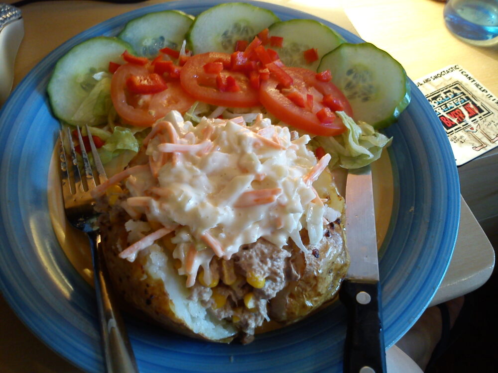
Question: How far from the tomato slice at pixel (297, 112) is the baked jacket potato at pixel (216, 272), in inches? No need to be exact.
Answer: 4 inches

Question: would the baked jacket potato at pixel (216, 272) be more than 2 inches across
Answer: yes

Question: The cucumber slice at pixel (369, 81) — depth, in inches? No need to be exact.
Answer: 12 inches

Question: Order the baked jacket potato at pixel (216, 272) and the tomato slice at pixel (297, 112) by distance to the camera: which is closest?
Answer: the baked jacket potato

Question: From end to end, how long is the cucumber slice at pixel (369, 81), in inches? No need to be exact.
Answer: 2 inches

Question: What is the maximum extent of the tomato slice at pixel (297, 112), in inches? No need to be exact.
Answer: 2 inches

